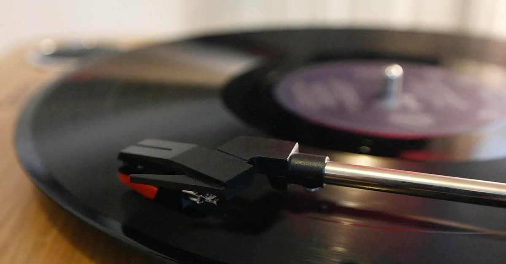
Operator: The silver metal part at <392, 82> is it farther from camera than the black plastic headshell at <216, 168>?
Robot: yes
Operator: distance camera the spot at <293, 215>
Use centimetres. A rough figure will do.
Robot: ~19 cm
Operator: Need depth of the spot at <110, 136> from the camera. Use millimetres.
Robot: ~238 mm
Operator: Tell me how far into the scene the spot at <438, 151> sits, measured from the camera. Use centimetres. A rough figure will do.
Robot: ~23 cm
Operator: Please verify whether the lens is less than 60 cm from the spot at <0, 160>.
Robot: yes
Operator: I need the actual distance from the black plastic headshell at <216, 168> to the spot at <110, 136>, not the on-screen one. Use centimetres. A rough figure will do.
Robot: ~6 cm
